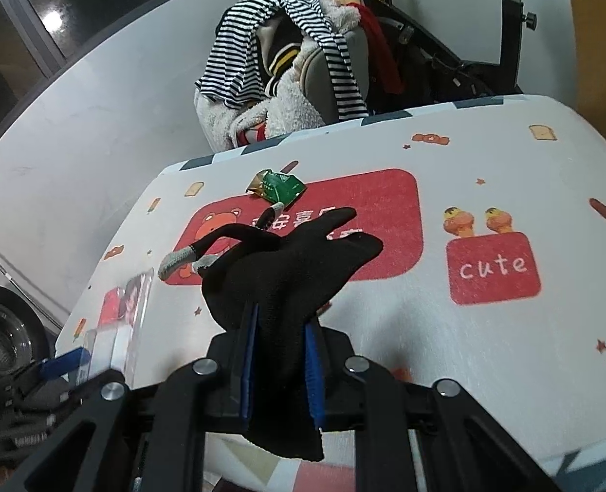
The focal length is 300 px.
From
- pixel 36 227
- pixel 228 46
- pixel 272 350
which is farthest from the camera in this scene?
pixel 36 227

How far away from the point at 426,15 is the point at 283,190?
118.2 centimetres

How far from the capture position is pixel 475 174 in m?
0.330

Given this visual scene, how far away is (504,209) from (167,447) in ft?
1.166

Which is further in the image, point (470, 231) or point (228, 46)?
point (228, 46)

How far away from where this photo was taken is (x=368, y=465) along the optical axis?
47 mm

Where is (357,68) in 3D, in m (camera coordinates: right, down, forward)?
(0.157, -0.480, 0.709)

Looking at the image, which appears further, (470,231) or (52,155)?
(52,155)

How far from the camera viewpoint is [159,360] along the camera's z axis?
1.078 feet

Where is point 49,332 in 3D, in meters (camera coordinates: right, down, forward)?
(-1.206, 0.436, 1.017)

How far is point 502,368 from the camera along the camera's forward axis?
188mm

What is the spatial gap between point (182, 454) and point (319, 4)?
0.950 metres

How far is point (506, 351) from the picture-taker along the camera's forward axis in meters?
0.195

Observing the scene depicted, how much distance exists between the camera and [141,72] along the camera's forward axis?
0.883 meters

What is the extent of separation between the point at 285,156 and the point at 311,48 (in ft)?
1.111

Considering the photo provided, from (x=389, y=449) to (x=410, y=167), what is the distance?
390 millimetres

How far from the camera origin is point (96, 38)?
0.796m

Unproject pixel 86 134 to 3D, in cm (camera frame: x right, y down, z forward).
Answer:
(-82.7, -42.8, 87.3)

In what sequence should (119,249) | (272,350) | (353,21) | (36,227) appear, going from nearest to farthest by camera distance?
(272,350), (119,249), (353,21), (36,227)

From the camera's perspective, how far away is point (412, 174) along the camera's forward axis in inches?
14.81

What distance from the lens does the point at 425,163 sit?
1.245 feet

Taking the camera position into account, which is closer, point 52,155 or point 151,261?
point 151,261
